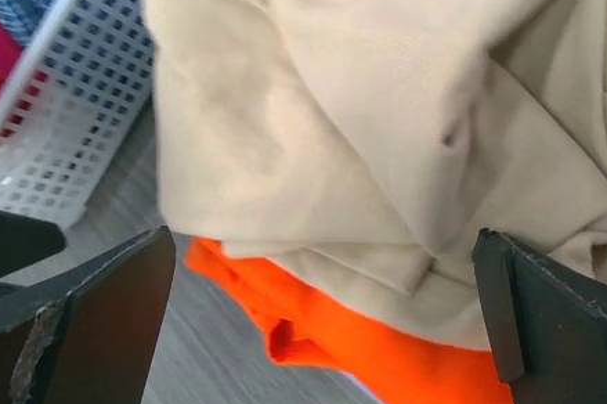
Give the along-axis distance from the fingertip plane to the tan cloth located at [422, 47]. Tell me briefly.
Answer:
The tan cloth located at [422, 47]: 3.7 cm.
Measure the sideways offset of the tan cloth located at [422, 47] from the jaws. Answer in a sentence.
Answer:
It's 2.6 cm to the right.
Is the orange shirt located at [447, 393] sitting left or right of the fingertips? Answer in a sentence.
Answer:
That's right.
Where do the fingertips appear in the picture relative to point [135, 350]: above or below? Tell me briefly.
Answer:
In the picture, the fingertips are above point [135, 350].
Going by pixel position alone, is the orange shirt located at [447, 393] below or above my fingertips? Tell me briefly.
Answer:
In the frame, the orange shirt located at [447, 393] is below the fingertips.
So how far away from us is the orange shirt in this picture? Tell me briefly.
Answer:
Roughly 16.7 cm from the viewpoint.
